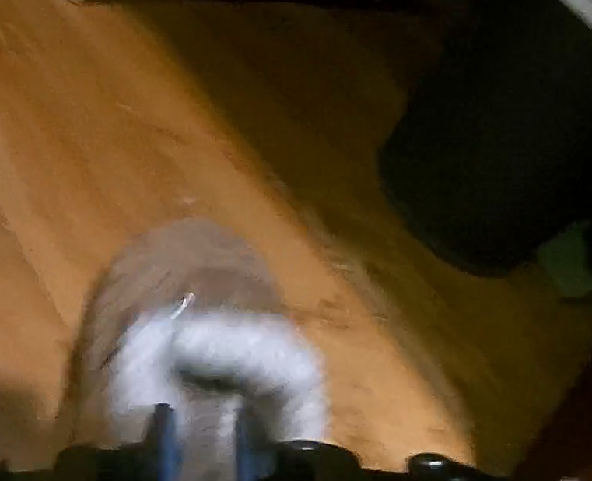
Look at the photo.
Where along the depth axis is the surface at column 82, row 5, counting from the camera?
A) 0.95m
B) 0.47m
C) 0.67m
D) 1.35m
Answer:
B
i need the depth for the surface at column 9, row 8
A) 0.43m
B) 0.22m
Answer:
A
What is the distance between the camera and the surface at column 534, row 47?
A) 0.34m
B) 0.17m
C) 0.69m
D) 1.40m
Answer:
A
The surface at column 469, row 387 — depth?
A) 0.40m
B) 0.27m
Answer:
A
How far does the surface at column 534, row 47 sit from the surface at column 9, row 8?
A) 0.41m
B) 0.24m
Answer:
A
